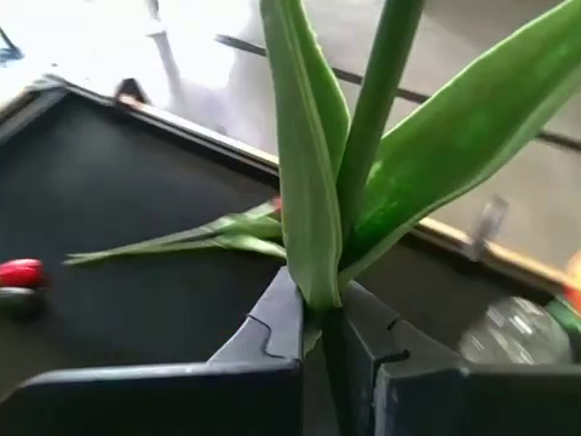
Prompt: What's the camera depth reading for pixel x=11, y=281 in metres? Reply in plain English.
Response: Its depth is about 0.474m.

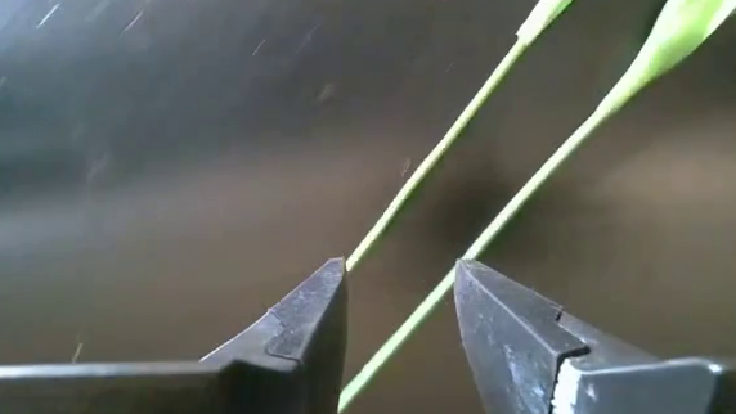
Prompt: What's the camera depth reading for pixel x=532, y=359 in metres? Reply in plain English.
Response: Its depth is about 0.067m.

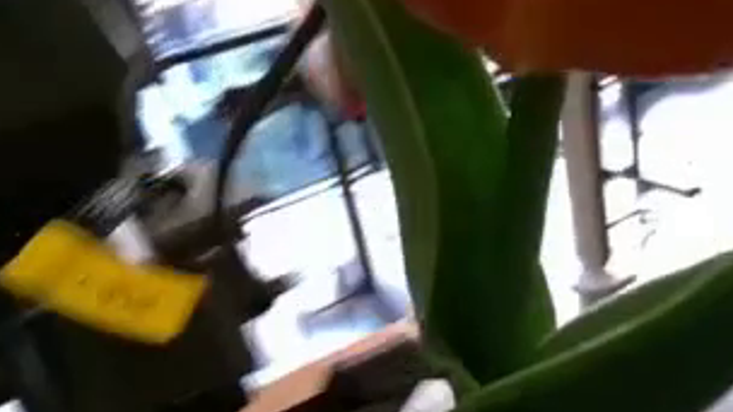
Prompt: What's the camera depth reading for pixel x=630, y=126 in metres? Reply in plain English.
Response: Its depth is about 3.523m.

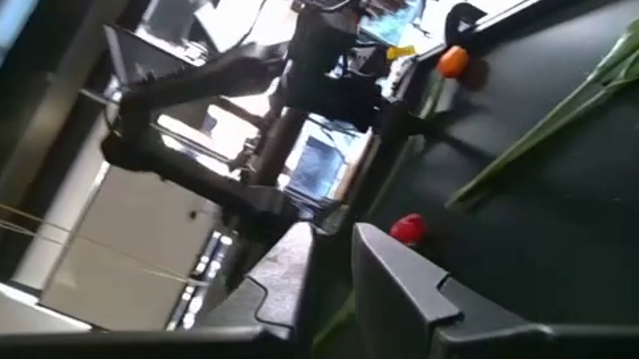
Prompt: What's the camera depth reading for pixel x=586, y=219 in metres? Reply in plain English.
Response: Its depth is about 0.314m.

